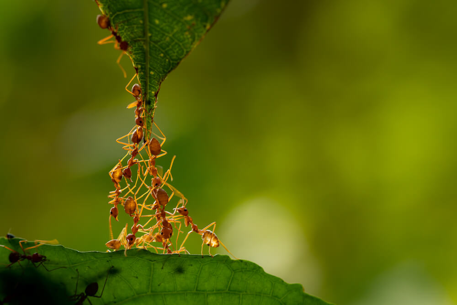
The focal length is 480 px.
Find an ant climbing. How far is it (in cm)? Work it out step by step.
Location: (114, 34)
Edges: (100, 14), (126, 76)
Size in pixels = √((126 - 100)² + (76 - 14)²) = 67 px
Real size ≈ 1.1 cm
Distance = focal length × real size / size in pixels = 480 × 1.1 / 67 = 7.9 cm
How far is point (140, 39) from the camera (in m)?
0.077
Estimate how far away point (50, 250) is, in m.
0.086
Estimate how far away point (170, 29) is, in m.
0.075
